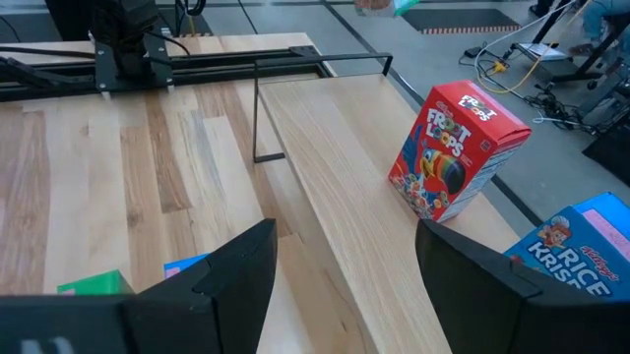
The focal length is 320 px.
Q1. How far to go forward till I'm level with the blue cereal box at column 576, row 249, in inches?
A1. 2.8 in or so.

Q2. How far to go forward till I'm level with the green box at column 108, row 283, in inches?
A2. 4.4 in or so.

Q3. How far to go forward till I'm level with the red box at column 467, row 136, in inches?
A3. 5.7 in or so.

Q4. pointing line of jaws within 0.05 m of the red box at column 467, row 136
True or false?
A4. false

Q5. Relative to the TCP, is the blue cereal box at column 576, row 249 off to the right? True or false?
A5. true

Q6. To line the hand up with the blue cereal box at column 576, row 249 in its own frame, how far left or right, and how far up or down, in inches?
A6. Move the gripper 5.9 in right and 2.1 in down.

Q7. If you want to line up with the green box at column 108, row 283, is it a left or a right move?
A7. My answer: left.

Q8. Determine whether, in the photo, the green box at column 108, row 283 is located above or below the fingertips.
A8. In the photo, the green box at column 108, row 283 is below the fingertips.

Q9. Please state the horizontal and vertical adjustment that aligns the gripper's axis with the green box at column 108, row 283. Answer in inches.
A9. The sideways and vertical offset from the gripper's axis to the green box at column 108, row 283 is 7.1 in left and 4.5 in down.

